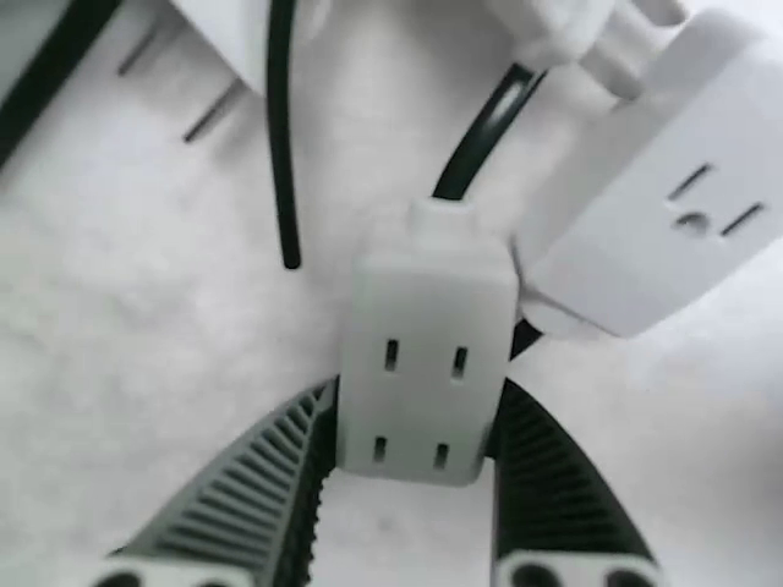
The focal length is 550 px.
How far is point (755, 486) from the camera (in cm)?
15.5
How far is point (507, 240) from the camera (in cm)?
11.2
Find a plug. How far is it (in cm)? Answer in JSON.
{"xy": [436, 284], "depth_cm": 8.9}
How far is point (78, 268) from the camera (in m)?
0.110
